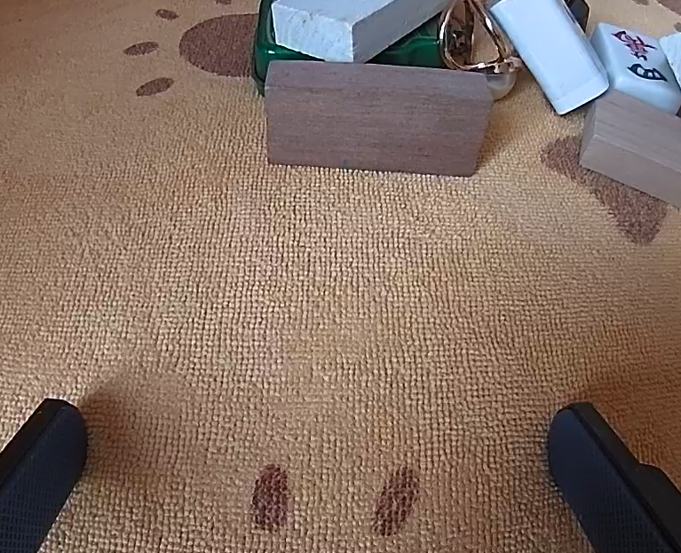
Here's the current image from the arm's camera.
(1) The green tin @ (265, 45) vs the surface at (506, 280): how much deeper into the scene is the first?
Solution: 2.1 cm
(2) What's the straight distance from the dark wooden block @ (377, 130) over to the surface at (488, 312)?
Solution: 5.6 cm
(3) distance camera the white charger plug @ (546, 48)
Solution: 15.2 cm
